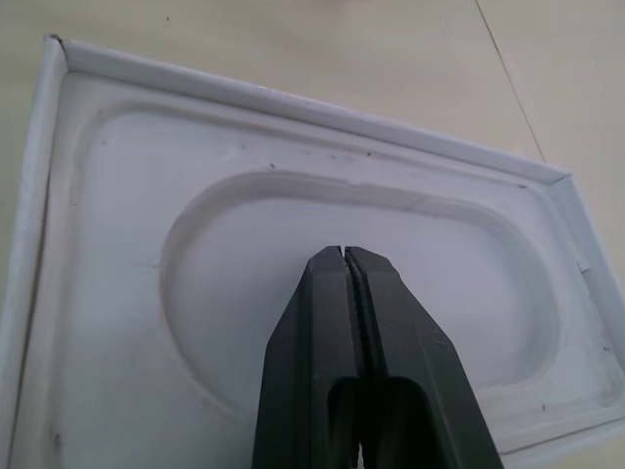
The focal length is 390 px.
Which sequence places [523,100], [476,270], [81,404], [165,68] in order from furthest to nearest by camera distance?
[523,100]
[476,270]
[165,68]
[81,404]

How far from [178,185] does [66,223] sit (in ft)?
0.08

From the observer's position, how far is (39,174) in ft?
0.26

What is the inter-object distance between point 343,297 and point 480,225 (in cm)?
9.0

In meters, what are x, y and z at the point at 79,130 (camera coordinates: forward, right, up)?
(0.087, -0.053, 0.023)

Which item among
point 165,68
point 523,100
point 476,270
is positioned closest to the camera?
point 165,68

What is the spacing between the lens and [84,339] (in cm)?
7.3

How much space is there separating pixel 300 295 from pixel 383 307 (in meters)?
0.02

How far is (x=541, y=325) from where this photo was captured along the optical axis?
13.1 centimetres

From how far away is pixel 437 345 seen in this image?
64mm

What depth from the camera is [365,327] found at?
0.218 ft

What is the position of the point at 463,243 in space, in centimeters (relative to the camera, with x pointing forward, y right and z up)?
(13.4, 5.2, -0.3)

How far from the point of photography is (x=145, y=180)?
9.0cm

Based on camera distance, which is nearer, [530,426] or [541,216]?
[530,426]

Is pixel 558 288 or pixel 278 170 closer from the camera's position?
pixel 278 170

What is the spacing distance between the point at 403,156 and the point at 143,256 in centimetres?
8.4

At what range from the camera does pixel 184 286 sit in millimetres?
88

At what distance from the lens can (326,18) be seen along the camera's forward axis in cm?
16.7

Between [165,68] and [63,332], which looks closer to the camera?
[63,332]

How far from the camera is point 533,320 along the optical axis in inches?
5.19

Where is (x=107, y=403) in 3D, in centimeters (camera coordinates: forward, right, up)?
(7.2, -3.8, -3.2)

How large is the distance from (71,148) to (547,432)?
14.4 cm

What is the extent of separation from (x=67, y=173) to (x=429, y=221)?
0.10 metres
